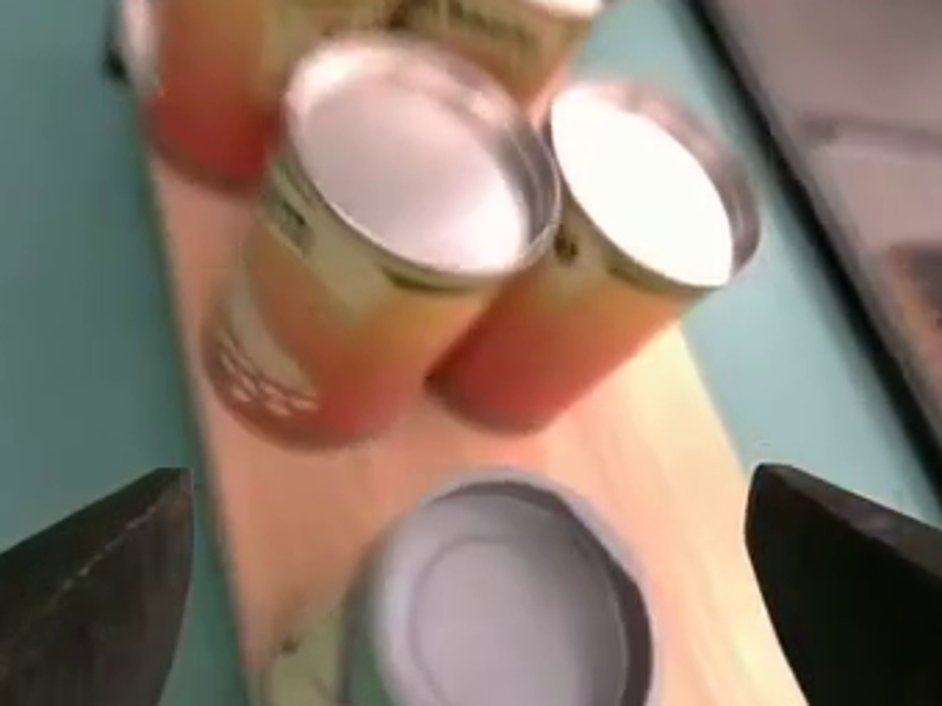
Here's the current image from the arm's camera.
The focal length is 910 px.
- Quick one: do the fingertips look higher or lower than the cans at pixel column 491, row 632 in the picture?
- Higher.
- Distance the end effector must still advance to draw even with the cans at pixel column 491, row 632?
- 5 centimetres.
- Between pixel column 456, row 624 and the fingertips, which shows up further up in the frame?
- The fingertips.
